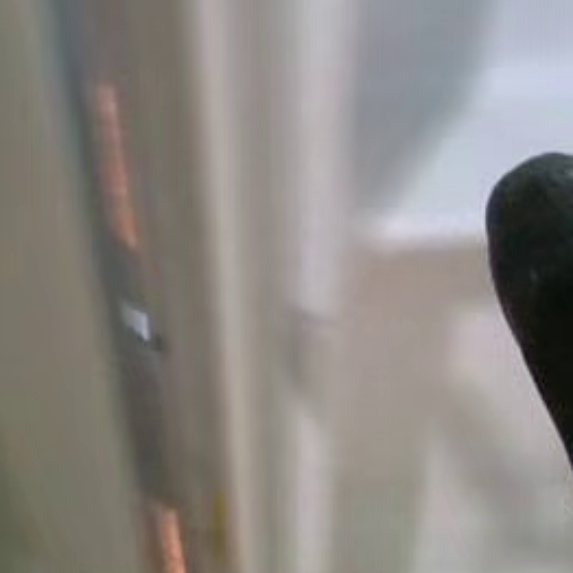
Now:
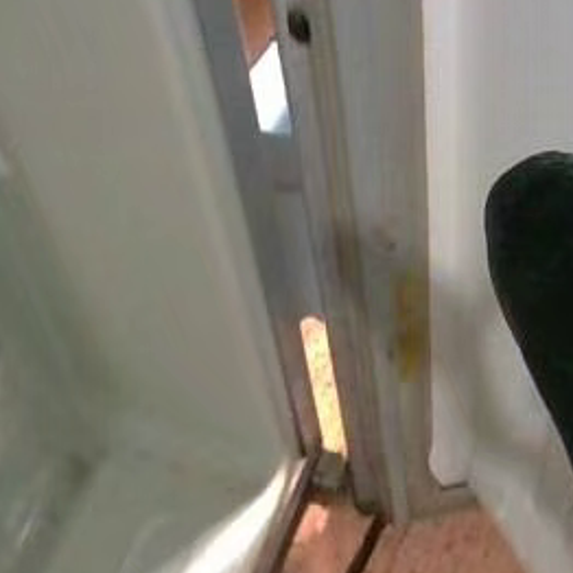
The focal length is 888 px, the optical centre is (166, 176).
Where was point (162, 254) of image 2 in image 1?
[75, 454]
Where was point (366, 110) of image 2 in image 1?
[207, 397]
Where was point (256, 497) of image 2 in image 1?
out of view
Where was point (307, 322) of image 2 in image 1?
[166, 512]
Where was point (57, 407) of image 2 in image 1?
out of view
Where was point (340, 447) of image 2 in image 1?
out of view
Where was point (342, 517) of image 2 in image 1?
out of view
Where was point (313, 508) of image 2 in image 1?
out of view
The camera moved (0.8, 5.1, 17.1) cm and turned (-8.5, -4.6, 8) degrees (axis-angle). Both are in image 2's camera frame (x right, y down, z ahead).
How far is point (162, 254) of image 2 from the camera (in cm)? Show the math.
Match in image 1: (75, 454)
Lens distortion: small
With the camera's turn undone = (75, 454) rotated by (8.5, 4.6, -8) degrees = (177, 319)
Disparity in y = 319 - 254 = 65 px
Pixels from centre = 319 - 176 = 143 px
Depth = (focal length * move down - pixels from centre * move ahead) / disparity = (888 * 5.1 - 143 * 17.1) / 65 = (4528.8 - 2445.3) / 65 = 2083.5 / 65 = 32.1 cm
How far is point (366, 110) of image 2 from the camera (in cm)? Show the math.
Match in image 1: (207, 397)
Lens distortion: small
With the camera's turn undone = (207, 397) rotated by (8.5, 4.6, -8) degrees = (298, 250)
Disparity in y = 250 - 110 = 140 px
Pixels from centre = 250 - 176 = 74 px
Depth = (focal length * move down - pixels from centre * move ahead) / disparity = (888 * 5.1 - 74 * 17.1) / 140 = (4528.8 - 1265.4) / 140 = 3263.4 / 140 = 23.3 cm
